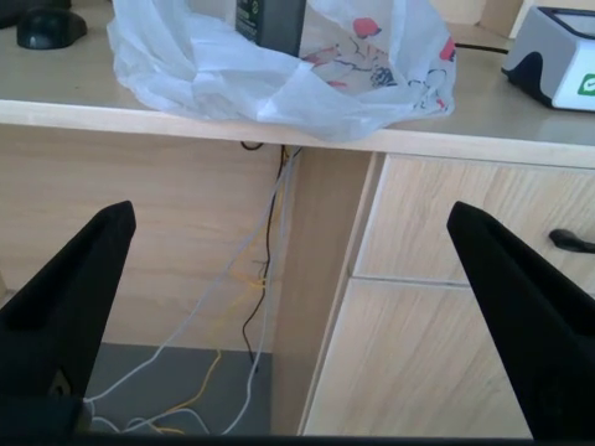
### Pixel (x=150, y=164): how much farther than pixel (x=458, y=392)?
roughly 10.4 inches

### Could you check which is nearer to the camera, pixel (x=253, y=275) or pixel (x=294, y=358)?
pixel (x=294, y=358)

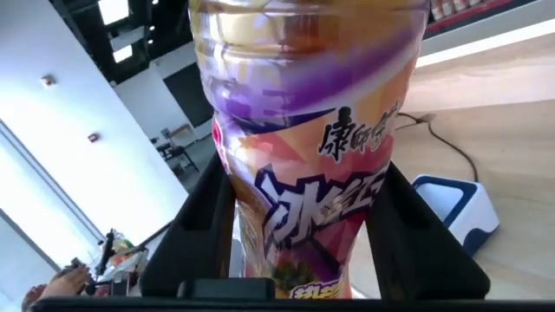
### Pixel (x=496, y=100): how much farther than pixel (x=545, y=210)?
roughly 9.8 inches

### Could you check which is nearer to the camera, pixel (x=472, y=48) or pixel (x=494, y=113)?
pixel (x=472, y=48)

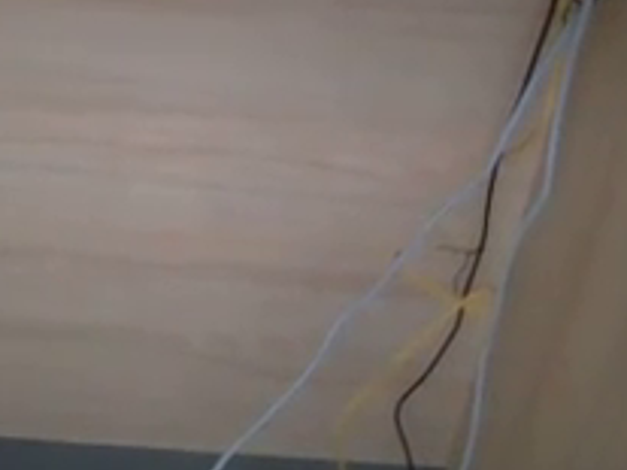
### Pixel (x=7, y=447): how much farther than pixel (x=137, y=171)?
roughly 10.5 inches

